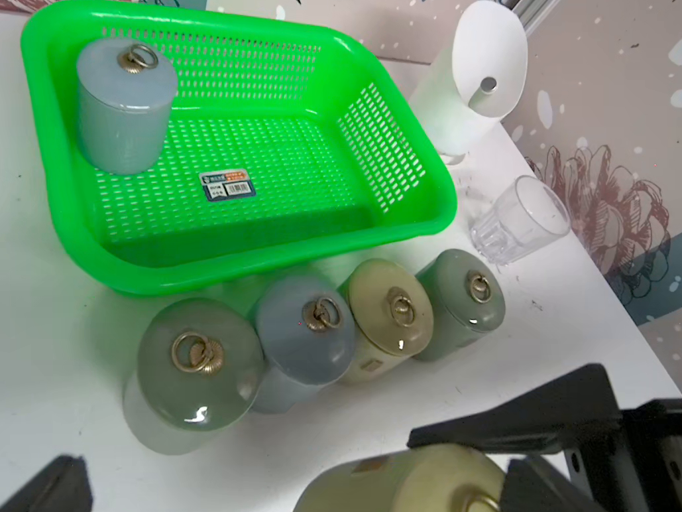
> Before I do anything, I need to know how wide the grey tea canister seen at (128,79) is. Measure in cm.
A grasp on the grey tea canister seen at (128,79) requires a jaw opening of about 7.5 cm.
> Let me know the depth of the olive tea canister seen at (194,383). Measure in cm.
The estimated depth of the olive tea canister seen at (194,383) from the camera is 26.2 cm.
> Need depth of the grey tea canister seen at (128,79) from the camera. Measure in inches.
Looking through the camera, the grey tea canister seen at (128,79) is about 14.2 in away.
